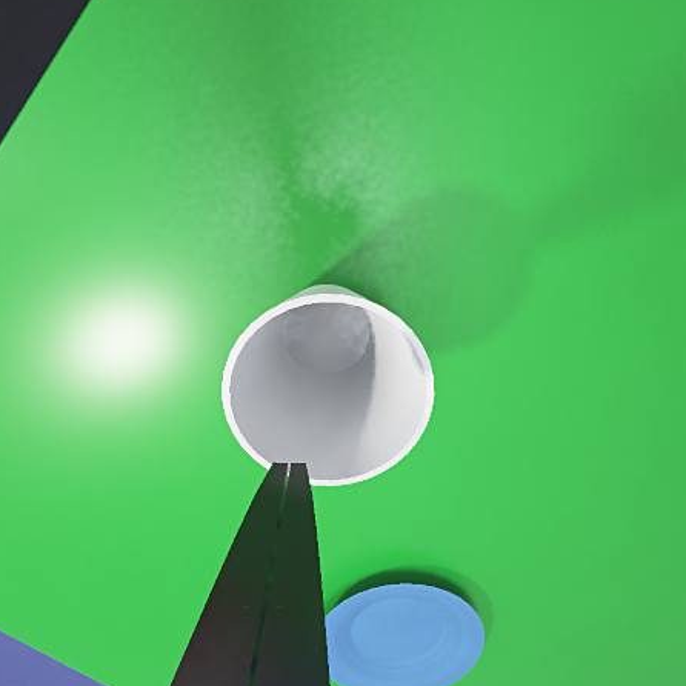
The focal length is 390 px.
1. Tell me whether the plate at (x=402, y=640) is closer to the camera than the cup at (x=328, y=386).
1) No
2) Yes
1) No
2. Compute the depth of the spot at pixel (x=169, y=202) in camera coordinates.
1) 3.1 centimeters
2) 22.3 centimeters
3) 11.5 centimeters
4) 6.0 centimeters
2) 22.3 centimeters
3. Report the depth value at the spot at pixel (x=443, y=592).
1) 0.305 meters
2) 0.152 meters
1) 0.305 meters
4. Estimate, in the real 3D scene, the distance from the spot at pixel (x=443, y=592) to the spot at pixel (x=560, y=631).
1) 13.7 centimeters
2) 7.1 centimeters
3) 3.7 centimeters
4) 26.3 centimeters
1) 13.7 centimeters
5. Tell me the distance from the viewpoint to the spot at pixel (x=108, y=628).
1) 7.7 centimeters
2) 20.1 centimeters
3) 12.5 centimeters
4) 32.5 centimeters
4) 32.5 centimeters
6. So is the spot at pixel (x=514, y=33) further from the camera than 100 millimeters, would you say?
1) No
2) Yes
2) Yes
